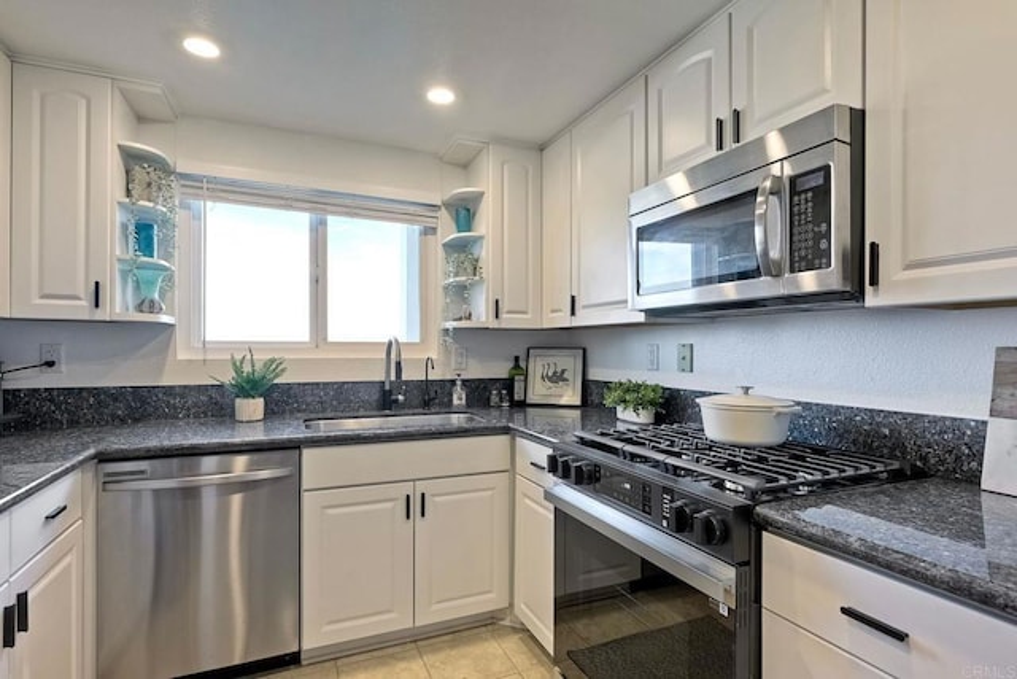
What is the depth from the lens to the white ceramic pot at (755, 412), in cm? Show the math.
Opposite edges: (697, 402), (800, 409)
Real span across the view ≈ 29.7 cm
Apparent span = √((800 - 697)² + (409 - 402)²) = 103 px
Focal length ≈ 530 px
Distance from the camera = focal length · real span / apparent span = 530 · 29.7 / 103 = 152.8 cm
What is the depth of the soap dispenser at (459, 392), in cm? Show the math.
Opposite edges: (459, 373), (459, 407)
Real span across the view ≈ 18.3 cm
Apparent span = 407 - 373 = 34 px
Distance from the camera = focal length · real span / apparent span = 530 · 18.3 / 34 = 285.3 cm
